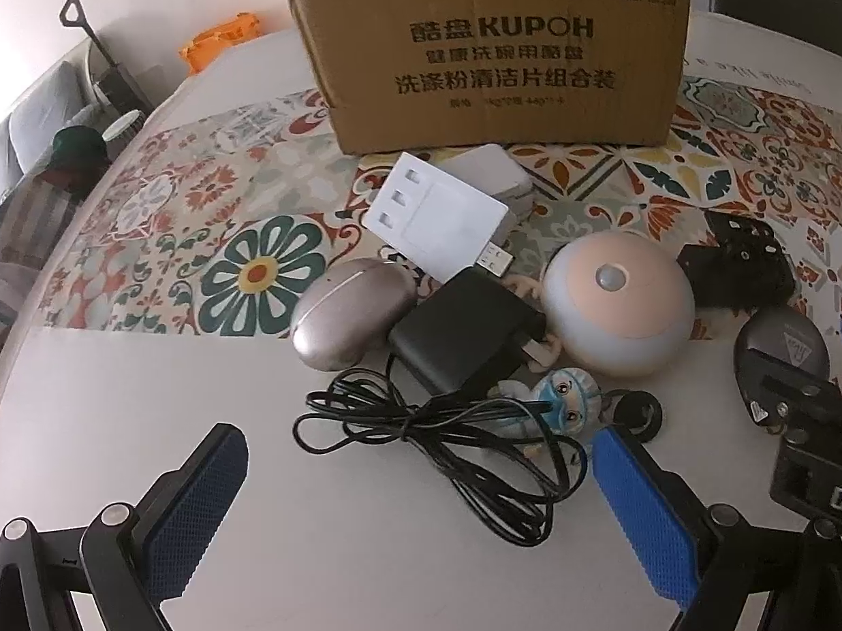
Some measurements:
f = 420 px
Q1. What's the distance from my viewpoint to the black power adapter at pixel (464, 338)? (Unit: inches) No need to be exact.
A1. 6 inches.

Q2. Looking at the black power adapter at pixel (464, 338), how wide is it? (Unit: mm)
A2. 53 millimeters.

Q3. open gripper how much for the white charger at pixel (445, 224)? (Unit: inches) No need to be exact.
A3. 2 inches.

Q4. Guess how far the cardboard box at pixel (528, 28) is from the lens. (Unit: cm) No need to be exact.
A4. 18 centimeters.

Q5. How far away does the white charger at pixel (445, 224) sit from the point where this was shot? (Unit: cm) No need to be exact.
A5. 20 centimeters.

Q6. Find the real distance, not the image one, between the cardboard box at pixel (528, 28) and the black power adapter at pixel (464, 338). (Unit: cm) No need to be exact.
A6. 17 centimeters.

